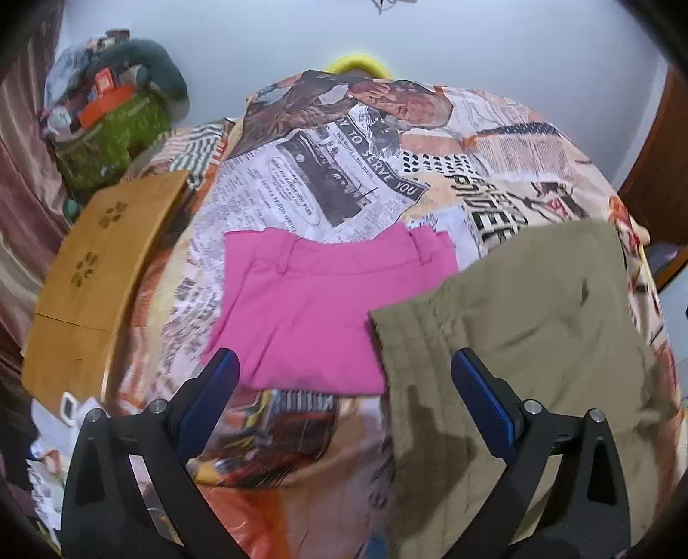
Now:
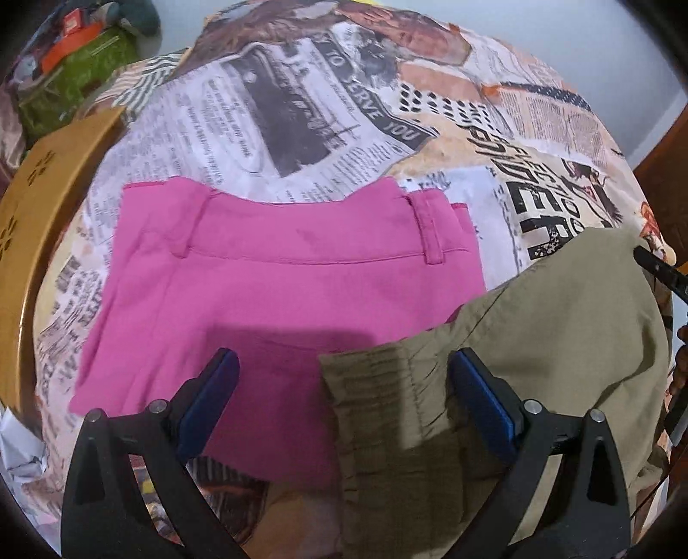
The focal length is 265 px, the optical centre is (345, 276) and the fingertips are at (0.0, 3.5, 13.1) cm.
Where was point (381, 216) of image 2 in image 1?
[397, 244]
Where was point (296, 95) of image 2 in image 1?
[333, 169]
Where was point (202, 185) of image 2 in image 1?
[289, 233]
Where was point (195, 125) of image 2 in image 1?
[271, 193]
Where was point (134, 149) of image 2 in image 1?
[226, 208]
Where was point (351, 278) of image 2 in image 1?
[383, 278]
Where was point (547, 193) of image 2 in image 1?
[501, 214]
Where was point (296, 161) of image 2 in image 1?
[341, 216]
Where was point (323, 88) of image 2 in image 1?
[350, 162]
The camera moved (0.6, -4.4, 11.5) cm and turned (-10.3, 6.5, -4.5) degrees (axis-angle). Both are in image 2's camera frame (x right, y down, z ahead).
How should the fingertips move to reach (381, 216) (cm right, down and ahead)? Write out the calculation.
Match in image 1: (397, 244)
Lens distortion: small
Corrected for the turn = (397, 244) rotated by (10.3, -6.5, 4.5) degrees = (372, 198)
Parallax in y = 198 - 216 = -18 px
Pixels from centre = 198 - 276 = -78 px
Depth = (focal length * move down - pixels from centre * move ahead) / parallax = (265 * (-4.4) - (-78) * 11.5) / (-18) = (-1166 - (-897)) / (-18) = -269 / (-18) = 14.9 cm
Right of the camera: about 2.2 cm
Down from the camera: about -3.5 cm
Offset = (right, down, depth) - fingertips = (2.2, -3.5, 14.9) - (0.0, 3.5, 13.1) = (2.2, -7.0, 1.8) cm
Between the fingers? no
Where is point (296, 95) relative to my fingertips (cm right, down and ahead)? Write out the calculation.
Match in image 1: (333, 169)
Lens distortion: too large to triangulate
Depth: about 21.1 cm
Right of the camera: about -4.7 cm
Down from the camera: about -17.7 cm
Offset = (right, down, depth) - fingertips = (-4.7, -17.7, 21.1) - (0.0, 3.5, 13.1) = (-4.7, -21.2, 8.0) cm
Between the fingers? no
